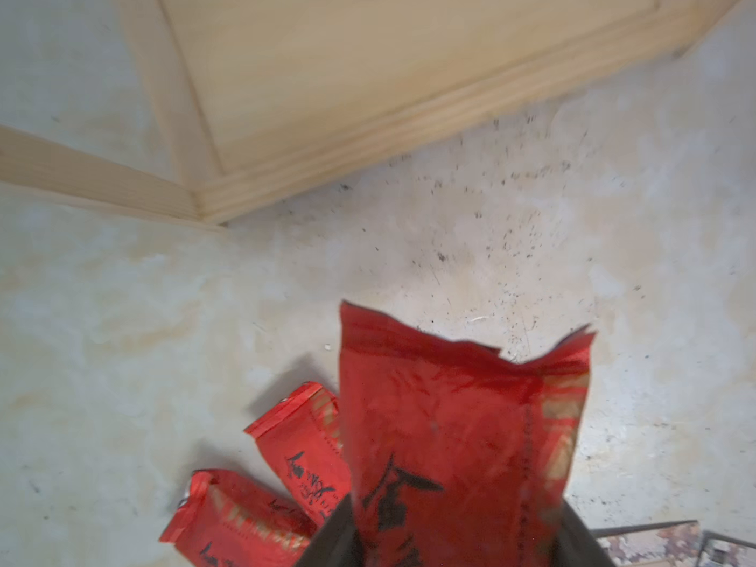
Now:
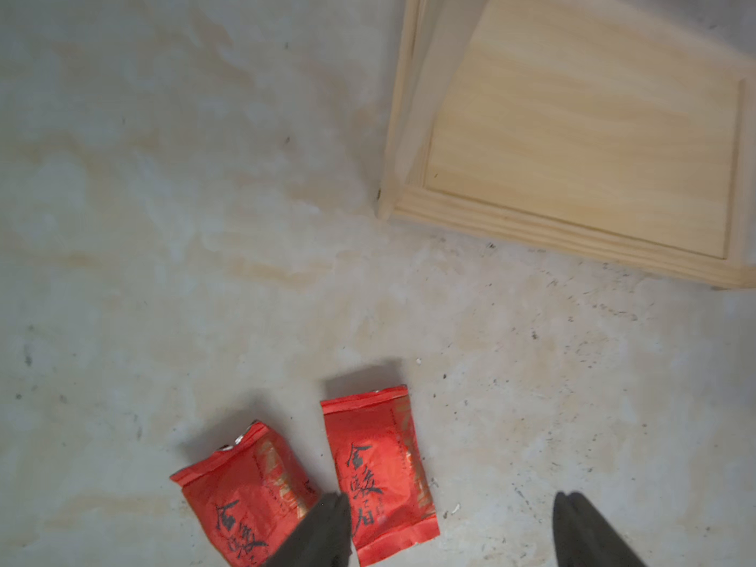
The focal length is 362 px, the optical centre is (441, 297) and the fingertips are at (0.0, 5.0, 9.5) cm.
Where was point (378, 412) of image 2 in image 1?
[299, 417]
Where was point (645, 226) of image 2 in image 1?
[512, 44]
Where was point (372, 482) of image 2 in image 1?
[320, 484]
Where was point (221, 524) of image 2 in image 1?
[208, 564]
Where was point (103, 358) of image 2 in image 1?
[79, 466]
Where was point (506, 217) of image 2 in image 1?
[320, 151]
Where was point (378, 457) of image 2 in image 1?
[314, 460]
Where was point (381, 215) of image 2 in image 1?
[211, 227]
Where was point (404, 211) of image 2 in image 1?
[216, 213]
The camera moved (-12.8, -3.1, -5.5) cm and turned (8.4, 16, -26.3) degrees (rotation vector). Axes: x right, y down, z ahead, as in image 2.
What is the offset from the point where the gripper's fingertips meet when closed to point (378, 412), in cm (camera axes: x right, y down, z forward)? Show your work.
In image 1: (299, 417)
Lens distortion: small
Without the rotation = (299, 417) rotated by (-8.4, -16, 26.3) degrees = (89, 385)
Shift in x = 89 - 378 = -289 px
Pixels from centre = 89 - 441 = -352 px
Depth = (focal length * move right - pixels from centre * move ahead) / shift = (362 * (-12.8) - (-352) * (-5.5)) / (-289) = (-4633.6 - 1936) / (-289) = -6569.6 / (-289) = 22.7 cm
Right of the camera ~ -4.0 cm
Down from the camera ~ 6.7 cm
From the fingertips = (right, down, depth) - fingertips = (-4.0, 6.7, 22.7) - (0.0, 5.0, 9.5) = (-4.0, 1.7, 13.2) cm
Between the fingers? no
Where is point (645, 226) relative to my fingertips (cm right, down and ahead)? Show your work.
In image 1: (512, 44)
Lens distortion: small
Without the rotation = (512, 44) rotated by (-8.4, -16, 26.3) degrees = (492, 153)
Shift in x = 492 - 645 = -153 px
Pixels from centre = 492 - 441 = 51 px
Depth = (focal length * move right - pixels from centre * move ahead) / shift = (362 * (-12.8) - 51 * (-5.5)) / (-153) = (-4633.6 - (-280.5)) / (-153) = -4353.1 / (-153) = 28.5 cm
Right of the camera ~ 16.0 cm
Down from the camera ~ -5.3 cm
From the fingertips = (right, down, depth) - fingertips = (16.0, -5.3, 28.5) - (0.0, 5.0, 9.5) = (16.0, -10.3, 19.0) cm
Between the fingers? no
